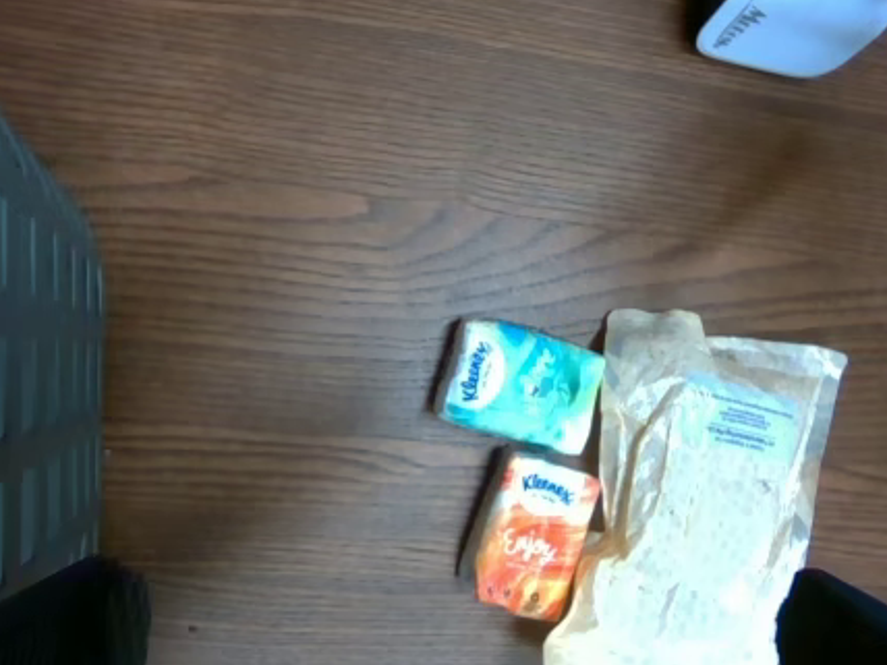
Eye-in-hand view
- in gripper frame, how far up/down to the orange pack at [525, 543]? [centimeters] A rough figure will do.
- Move 15 centimeters down.
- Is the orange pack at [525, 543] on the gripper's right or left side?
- Should be right.
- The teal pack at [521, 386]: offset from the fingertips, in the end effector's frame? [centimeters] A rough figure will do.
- Move 3 centimeters right, 8 centimeters down and 22 centimeters forward.
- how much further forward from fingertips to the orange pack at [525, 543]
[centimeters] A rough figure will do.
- Still 19 centimeters.
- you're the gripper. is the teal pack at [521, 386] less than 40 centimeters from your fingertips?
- Yep
